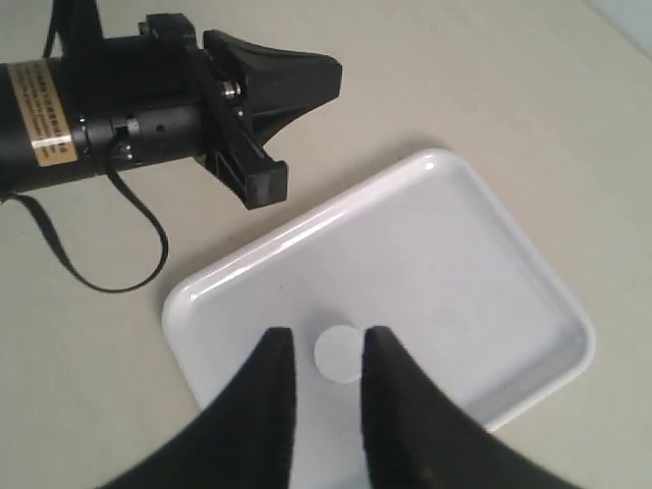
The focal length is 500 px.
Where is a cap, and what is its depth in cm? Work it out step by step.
Location: (338, 352)
Endpoints: (336, 382), (339, 325)
Size in the image = √((339 − 336)² + (382 − 325)²) = 57 px
Actual size ≈ 3.9 cm
Depth = focal length × actual size ÷ size in the image = 500 × 3.9 ÷ 57 = 34.2 cm
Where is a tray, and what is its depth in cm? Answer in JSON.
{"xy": [489, 307], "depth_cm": 36.6}
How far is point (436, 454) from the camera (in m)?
0.068
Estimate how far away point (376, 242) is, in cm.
38.2
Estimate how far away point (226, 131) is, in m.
0.217
